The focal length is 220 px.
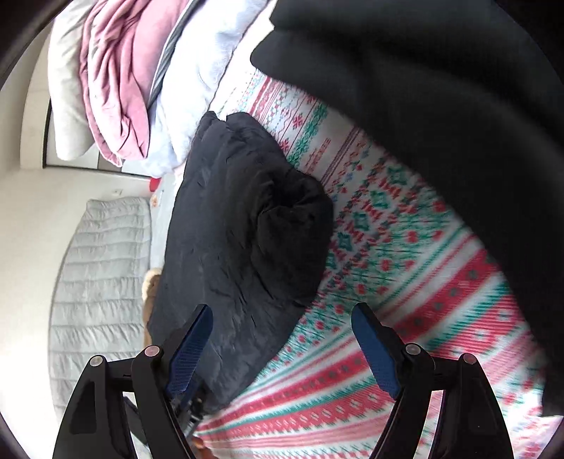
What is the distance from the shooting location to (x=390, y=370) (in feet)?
0.213

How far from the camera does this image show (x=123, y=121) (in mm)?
326

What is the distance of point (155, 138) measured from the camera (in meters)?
0.403

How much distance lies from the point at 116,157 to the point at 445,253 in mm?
774

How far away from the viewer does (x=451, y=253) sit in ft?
0.285

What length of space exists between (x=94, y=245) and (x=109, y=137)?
111.7 cm

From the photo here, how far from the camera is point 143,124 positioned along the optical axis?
14.18 inches

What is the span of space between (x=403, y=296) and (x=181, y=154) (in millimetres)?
535

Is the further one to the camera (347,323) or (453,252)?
(347,323)

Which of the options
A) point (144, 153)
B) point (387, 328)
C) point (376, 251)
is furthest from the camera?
point (144, 153)

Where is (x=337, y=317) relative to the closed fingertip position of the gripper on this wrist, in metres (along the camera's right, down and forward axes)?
(0.037, 0.012, 0.014)

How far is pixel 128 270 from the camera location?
1.043 metres

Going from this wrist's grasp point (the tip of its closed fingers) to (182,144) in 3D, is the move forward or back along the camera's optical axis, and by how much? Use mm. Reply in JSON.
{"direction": "forward", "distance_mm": 304}

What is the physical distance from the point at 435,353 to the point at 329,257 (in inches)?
3.78

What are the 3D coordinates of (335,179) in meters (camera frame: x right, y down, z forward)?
(0.038, -0.049, 0.150)

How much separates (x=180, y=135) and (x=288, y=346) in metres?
0.471

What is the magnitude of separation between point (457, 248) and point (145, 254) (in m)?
1.426

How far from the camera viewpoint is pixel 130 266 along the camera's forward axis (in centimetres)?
106.7

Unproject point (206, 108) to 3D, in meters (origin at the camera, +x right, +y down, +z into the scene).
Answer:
(-0.159, -0.288, 0.370)

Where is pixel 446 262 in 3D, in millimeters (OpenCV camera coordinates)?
(84, 8, 89)

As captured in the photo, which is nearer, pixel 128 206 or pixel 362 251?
pixel 362 251

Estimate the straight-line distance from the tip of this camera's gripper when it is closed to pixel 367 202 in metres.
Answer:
0.083

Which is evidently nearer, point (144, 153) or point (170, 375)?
point (170, 375)

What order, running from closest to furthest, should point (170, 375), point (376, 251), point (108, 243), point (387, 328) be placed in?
point (170, 375) < point (387, 328) < point (376, 251) < point (108, 243)

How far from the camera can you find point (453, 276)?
85 millimetres

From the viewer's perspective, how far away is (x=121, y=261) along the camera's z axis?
1.067 metres

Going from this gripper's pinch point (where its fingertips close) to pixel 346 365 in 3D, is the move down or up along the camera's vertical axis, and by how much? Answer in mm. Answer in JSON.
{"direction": "down", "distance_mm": 45}
